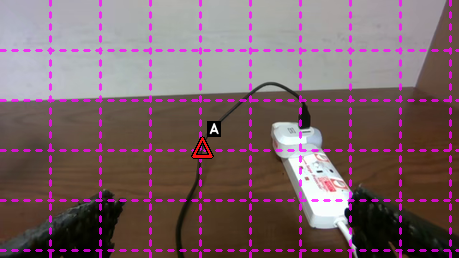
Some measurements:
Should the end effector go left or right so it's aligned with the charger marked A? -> left
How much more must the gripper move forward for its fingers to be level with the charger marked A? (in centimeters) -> around 28.7 cm
